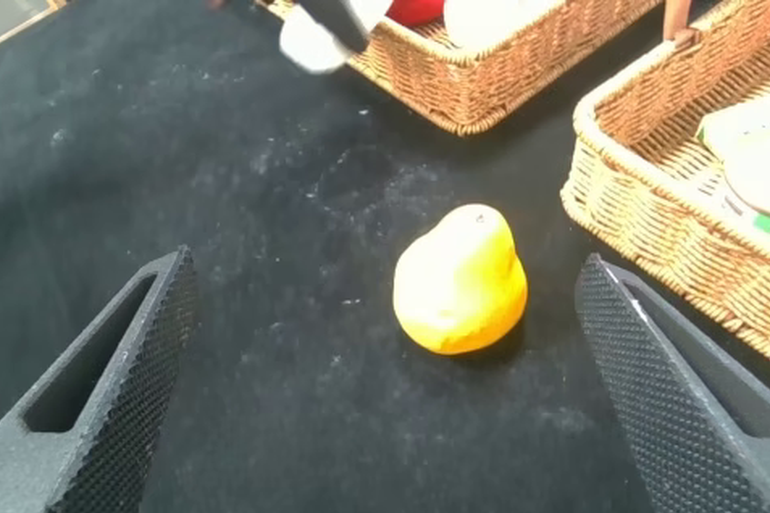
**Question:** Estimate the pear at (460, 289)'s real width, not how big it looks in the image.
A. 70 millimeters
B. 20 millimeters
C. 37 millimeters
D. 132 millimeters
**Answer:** A

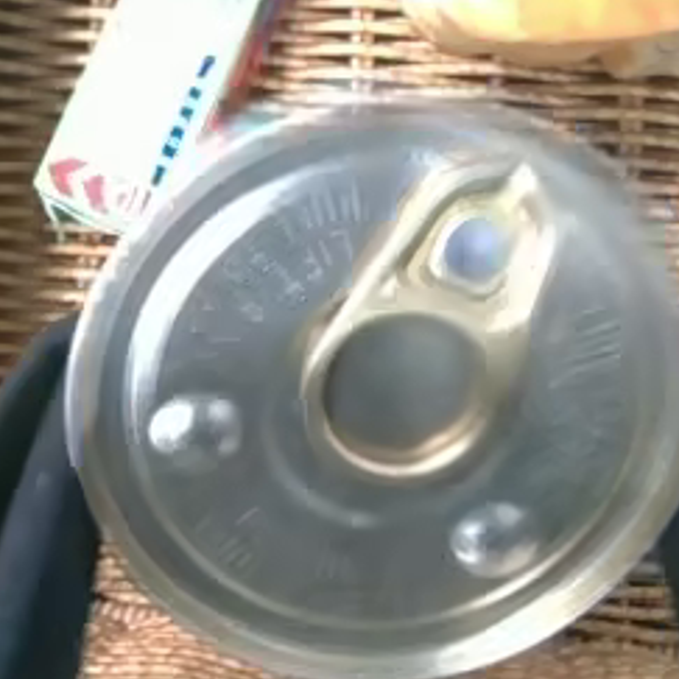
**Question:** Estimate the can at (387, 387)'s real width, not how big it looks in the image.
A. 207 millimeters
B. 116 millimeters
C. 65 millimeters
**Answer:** C

